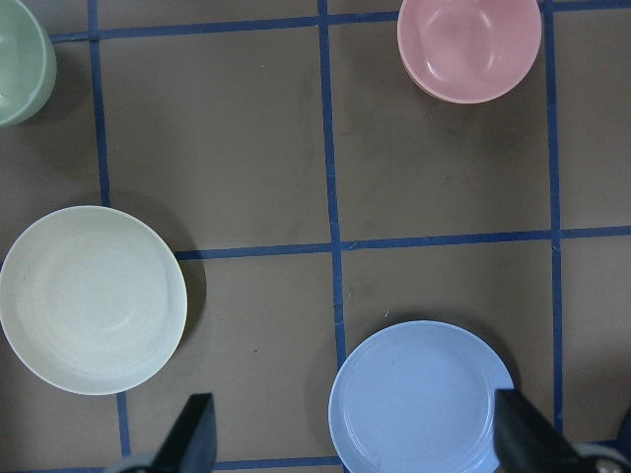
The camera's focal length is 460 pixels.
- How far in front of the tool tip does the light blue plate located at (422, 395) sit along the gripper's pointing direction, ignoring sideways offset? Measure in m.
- 0.332 m
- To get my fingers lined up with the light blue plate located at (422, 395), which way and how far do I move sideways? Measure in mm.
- right by 101 mm
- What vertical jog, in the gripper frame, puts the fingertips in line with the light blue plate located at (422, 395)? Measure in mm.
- down by 152 mm
